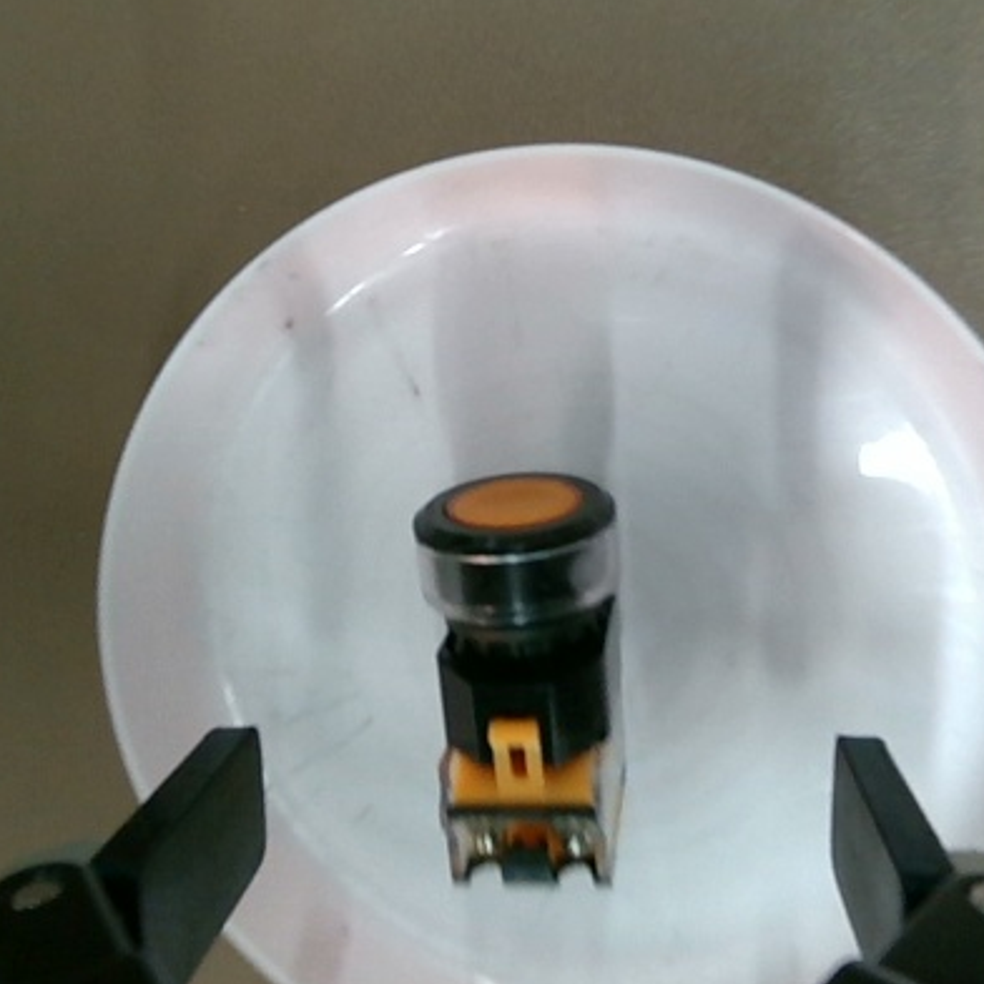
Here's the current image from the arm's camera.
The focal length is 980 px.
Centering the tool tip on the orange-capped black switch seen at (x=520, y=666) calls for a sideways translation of 6mm to the left.
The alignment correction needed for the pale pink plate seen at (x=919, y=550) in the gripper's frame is 67mm to the right and 30mm up.
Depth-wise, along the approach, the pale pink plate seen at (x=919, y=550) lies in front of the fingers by 22mm.
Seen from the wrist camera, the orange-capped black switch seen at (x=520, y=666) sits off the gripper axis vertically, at 16mm up.
